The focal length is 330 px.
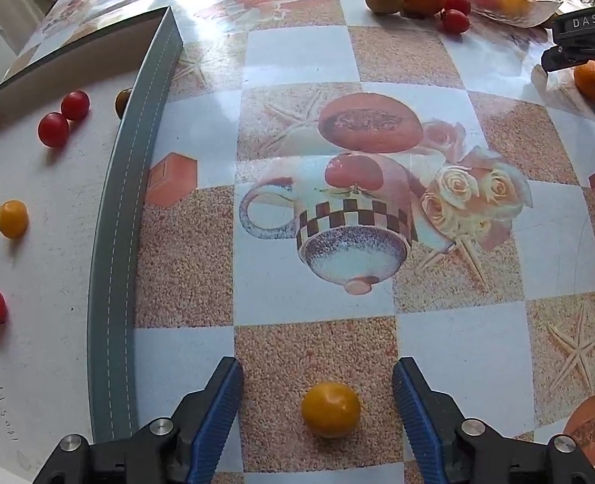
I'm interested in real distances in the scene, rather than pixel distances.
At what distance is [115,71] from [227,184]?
14.4 centimetres

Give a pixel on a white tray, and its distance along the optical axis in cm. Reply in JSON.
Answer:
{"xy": [51, 299], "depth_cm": 13.0}

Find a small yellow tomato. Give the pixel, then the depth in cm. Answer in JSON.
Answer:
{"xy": [331, 409], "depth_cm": 9.8}

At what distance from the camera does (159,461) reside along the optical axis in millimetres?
59

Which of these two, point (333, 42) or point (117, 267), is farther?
point (333, 42)

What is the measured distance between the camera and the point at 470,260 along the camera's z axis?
130mm

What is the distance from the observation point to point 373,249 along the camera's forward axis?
13.4 centimetres

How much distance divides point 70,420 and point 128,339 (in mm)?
59

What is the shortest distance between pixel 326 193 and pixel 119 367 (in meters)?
0.11

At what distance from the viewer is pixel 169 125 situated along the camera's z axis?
164 mm

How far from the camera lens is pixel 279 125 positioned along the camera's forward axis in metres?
0.16

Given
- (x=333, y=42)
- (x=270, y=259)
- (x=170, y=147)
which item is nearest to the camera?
(x=270, y=259)

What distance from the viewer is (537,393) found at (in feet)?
0.35

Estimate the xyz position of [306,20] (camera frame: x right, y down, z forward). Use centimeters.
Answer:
(0.4, -15.8, 19.1)

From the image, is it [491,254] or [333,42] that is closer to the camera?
[491,254]

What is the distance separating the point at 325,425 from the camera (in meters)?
0.10

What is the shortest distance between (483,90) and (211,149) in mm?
165

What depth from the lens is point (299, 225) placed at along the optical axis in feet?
0.46

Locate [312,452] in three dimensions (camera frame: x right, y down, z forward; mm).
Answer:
(5, 82, 108)
